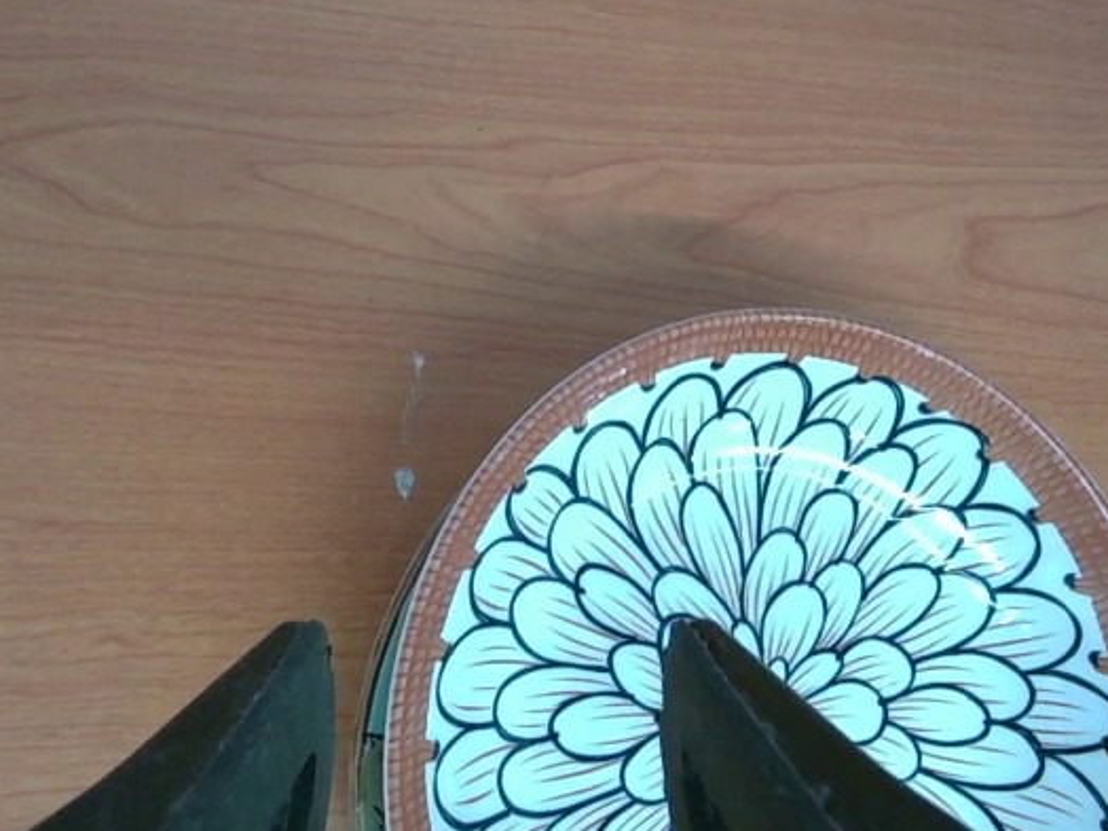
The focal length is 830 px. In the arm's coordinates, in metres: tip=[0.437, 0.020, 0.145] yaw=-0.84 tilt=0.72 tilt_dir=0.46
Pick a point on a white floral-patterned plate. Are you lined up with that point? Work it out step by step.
White floral-patterned plate: at (802, 483)
Spot straight below the gripper: (403, 635)
Gap right in the image ≈ 0.115 m
Gap up in the image ≈ 0.038 m
Image right, in the arm's axes = (cos(yaw), sin(yaw)) = (cos(-0.84), sin(-0.84)) = (0.667, -0.745)
Image up, in the arm's axes = (-sin(yaw), cos(yaw)) = (0.745, 0.667)
Move = gap right × image right + gap up × image up = 0.115 × (0.667, -0.745) + 0.038 × (0.745, 0.667) = (0.105, -0.060) m
New position = tip + move = (0.437, 0.020) + (0.105, -0.060) = (0.542, -0.040) m
Length of the move = √(0.105² + (-0.060)²) = 0.121 m
Lined up (within 0.02 m)? 0.121 ≥ 0.02, so no
